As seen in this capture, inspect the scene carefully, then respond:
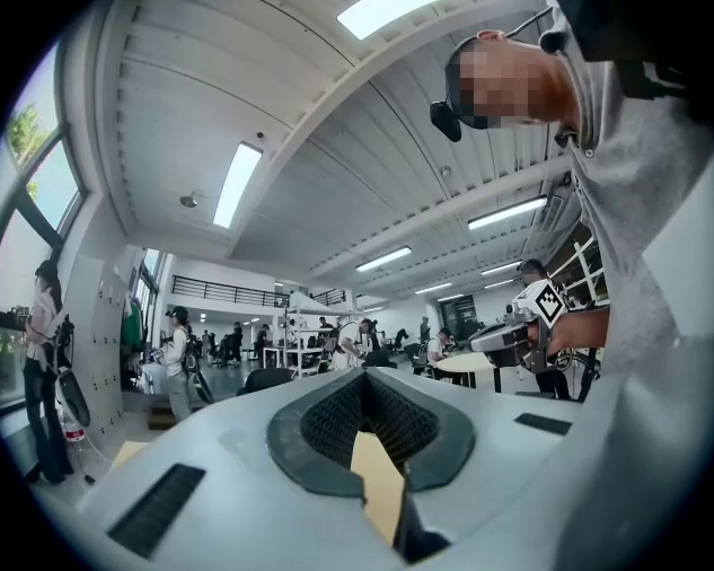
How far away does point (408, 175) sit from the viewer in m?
1.726

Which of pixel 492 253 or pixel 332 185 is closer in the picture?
pixel 332 185

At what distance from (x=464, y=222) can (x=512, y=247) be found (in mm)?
2241

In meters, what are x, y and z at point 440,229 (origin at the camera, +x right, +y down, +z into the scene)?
(1.498, -1.010, 2.800)

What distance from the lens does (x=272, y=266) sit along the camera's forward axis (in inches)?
137.06

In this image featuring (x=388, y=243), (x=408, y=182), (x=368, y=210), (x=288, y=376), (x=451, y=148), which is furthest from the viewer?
(x=388, y=243)

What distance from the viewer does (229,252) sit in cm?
252.5

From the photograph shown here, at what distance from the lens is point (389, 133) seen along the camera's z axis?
4.103ft

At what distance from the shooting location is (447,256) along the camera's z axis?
149.08 inches

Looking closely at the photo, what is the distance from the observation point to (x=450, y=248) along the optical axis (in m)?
3.528

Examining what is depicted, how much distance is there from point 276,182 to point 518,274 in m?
5.991

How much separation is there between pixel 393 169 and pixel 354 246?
168.4 centimetres

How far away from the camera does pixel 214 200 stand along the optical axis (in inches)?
66.10

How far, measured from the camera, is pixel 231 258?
2.824 m

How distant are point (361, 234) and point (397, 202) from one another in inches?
34.27

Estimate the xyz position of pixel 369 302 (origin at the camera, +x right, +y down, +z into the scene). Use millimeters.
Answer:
(342, 484, 4672)

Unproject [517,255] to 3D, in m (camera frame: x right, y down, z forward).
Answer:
(4.600, -0.863, 3.761)

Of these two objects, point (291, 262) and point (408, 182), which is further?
point (291, 262)

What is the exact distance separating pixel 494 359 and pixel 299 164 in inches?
81.18

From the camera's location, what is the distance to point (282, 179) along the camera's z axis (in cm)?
166.1

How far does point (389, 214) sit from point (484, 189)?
1.392 metres

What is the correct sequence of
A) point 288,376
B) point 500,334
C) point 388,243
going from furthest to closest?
point 388,243 > point 288,376 > point 500,334

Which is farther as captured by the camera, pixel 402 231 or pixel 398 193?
pixel 402 231
